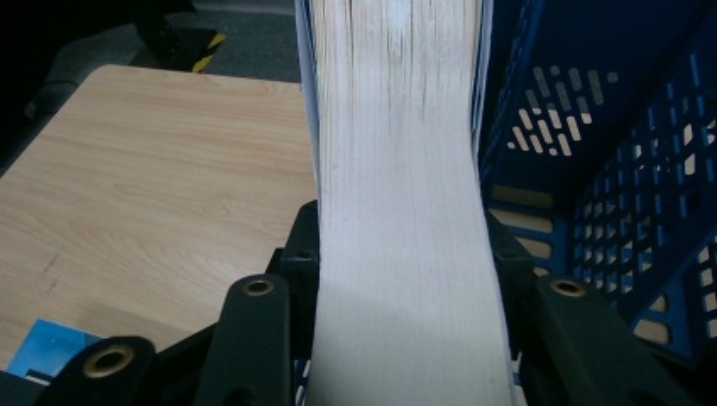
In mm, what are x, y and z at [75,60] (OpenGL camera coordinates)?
(-1211, 612, -1564)

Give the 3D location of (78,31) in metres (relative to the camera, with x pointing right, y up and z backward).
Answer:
(-1.058, 0.650, -1.383)

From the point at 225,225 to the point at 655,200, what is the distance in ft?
1.10

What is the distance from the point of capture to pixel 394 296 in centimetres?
7.3

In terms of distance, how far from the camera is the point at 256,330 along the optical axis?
2.32 inches

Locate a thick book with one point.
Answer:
(398, 127)

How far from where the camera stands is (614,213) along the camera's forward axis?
228 millimetres

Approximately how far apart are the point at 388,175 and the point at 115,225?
1.309 ft

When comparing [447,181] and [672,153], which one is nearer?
[447,181]

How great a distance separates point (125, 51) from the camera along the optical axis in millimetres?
1546

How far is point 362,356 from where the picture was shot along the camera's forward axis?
6.7 centimetres

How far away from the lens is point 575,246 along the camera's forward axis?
0.932 ft

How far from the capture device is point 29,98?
1343 millimetres

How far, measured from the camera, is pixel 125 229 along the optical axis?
1.255 ft

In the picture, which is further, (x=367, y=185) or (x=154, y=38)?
(x=154, y=38)

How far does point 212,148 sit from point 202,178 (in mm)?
41

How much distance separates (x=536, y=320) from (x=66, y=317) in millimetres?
421

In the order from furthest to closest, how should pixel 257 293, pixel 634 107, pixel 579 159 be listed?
pixel 579 159
pixel 634 107
pixel 257 293
